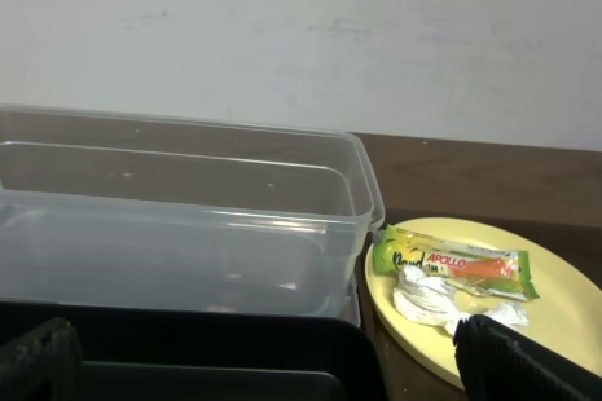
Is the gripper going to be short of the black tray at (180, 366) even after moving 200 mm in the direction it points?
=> no
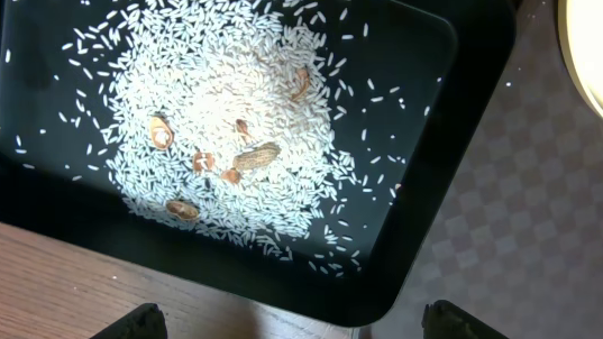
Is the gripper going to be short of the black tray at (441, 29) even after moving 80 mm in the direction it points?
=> yes
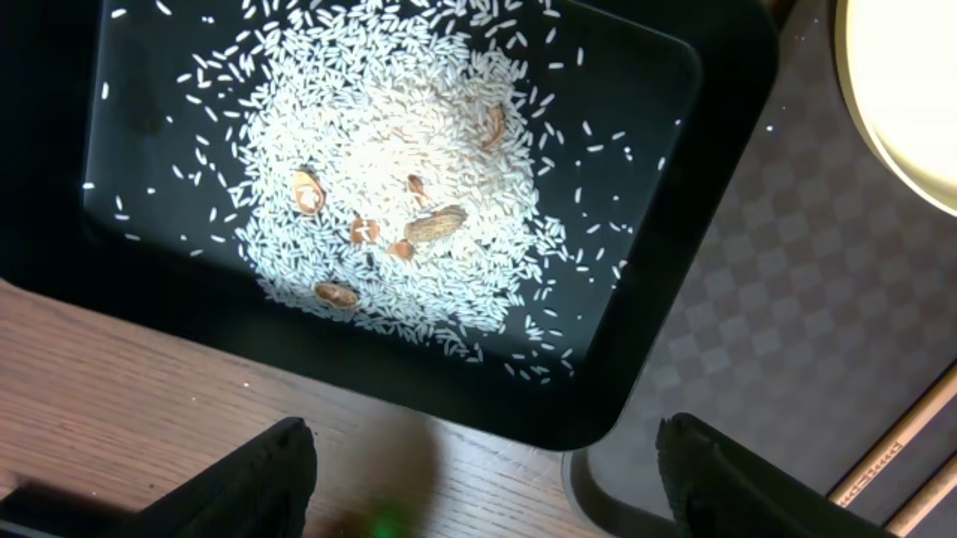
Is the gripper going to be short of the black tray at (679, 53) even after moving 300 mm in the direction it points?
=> no
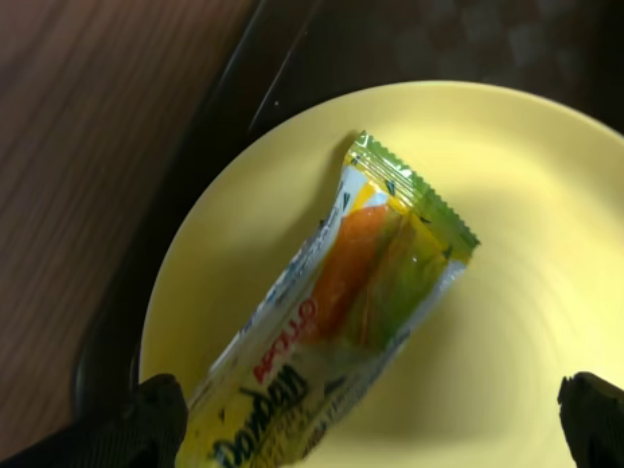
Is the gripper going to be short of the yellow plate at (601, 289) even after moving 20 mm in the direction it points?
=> yes
